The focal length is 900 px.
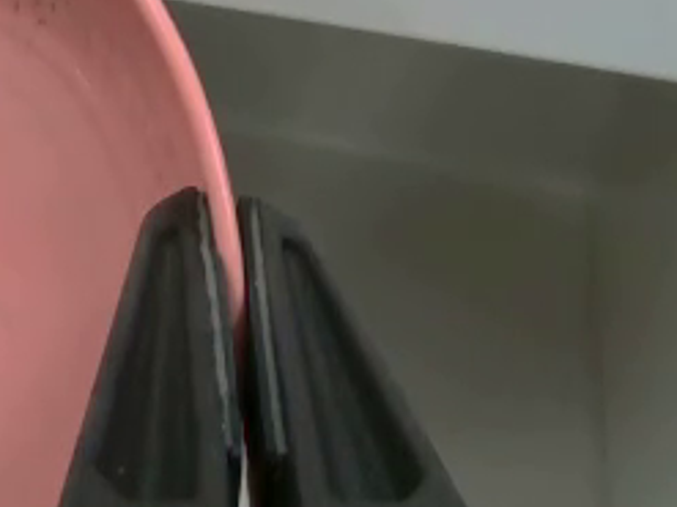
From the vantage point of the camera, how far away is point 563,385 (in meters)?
0.673

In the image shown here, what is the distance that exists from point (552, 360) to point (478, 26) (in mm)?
494

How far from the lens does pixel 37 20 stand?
147 millimetres

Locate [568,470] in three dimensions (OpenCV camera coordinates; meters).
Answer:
(0.136, 0.134, 0.594)

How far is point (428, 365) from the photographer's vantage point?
66.5cm

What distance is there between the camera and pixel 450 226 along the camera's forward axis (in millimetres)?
817

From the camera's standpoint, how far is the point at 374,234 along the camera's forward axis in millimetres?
789

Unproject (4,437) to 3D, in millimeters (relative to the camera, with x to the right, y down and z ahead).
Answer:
(-61, 34, 156)

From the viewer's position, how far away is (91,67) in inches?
5.63

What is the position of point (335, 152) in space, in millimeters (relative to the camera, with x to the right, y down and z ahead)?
(-8, -91, 825)

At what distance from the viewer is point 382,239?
78.8 centimetres

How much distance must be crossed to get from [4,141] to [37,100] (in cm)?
1.1

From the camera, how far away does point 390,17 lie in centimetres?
23.6

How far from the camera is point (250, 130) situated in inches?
32.23
